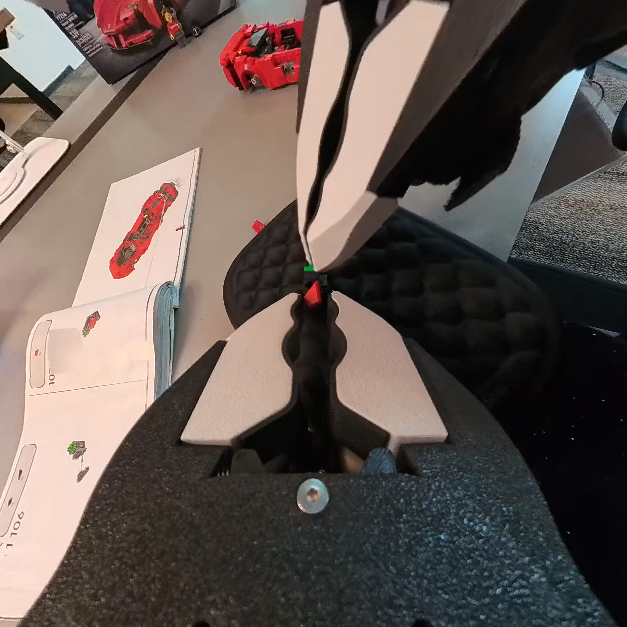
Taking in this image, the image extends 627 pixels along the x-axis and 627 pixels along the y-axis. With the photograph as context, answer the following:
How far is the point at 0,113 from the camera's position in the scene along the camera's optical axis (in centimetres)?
331.6

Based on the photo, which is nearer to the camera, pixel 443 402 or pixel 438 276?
pixel 443 402

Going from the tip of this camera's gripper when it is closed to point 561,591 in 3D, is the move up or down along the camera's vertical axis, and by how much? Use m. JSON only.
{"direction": "down", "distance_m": 0.052}

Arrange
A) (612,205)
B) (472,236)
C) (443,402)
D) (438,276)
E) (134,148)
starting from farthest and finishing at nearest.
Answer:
(612,205) > (134,148) > (472,236) > (438,276) > (443,402)

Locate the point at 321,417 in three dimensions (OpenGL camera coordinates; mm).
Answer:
(4, -52, -131)

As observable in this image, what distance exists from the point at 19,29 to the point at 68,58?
0.399 m

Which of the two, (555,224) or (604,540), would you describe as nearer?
(604,540)

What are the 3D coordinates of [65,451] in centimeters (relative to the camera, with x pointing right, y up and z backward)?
(-17.3, -9.6, -18.3)

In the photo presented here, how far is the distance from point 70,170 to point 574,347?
0.580 m

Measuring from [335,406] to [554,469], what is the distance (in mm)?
94

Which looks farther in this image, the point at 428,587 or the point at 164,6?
the point at 164,6

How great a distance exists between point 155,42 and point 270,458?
0.647 m

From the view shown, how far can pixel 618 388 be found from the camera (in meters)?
0.103

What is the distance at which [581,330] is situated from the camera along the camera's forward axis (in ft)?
0.373

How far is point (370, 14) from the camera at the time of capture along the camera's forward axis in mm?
87

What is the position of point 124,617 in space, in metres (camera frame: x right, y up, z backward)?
(-0.027, -0.043, -0.037)

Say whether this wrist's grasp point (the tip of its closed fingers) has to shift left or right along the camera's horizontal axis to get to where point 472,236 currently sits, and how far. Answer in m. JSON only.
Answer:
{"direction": "right", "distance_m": 0.093}

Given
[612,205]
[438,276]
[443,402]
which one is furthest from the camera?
[612,205]

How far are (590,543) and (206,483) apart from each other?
0.128 metres

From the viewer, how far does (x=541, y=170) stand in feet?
0.510

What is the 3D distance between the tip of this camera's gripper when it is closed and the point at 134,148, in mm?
367

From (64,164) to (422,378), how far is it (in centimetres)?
57.2

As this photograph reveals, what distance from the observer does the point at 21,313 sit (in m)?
0.277

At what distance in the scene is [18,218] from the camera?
0.374 meters

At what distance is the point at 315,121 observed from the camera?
0.103m

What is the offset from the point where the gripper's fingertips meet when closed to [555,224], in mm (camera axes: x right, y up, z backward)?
(759, 271, -680)

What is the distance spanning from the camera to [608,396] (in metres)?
0.103
